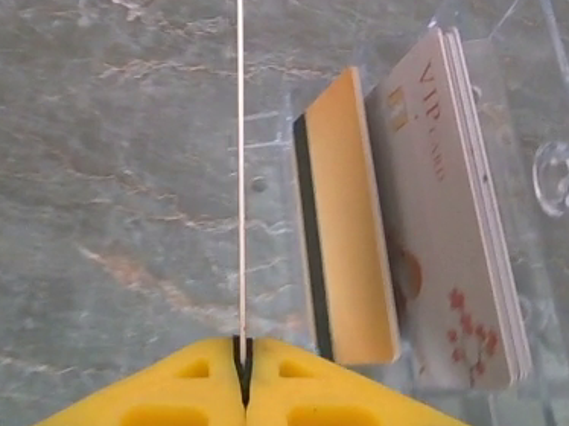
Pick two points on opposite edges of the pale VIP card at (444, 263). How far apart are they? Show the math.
Real size ≈ 8.6 cm
Edges: (404, 58), (469, 385)
Size in the image = √((469 − 404)² + (385 − 58)²) = 333 px
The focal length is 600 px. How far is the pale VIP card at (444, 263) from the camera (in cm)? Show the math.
Distance from the camera = focal length × real size / size in the image = 600 × 8.6 / 333 = 15.5 cm
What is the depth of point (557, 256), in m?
0.22
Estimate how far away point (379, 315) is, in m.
0.16
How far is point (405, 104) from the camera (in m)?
0.17
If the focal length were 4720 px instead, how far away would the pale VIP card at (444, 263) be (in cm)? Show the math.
Distance from the camera = focal length × real size / size in the image = 4720 × 8.6 / 333 = 121.9 cm
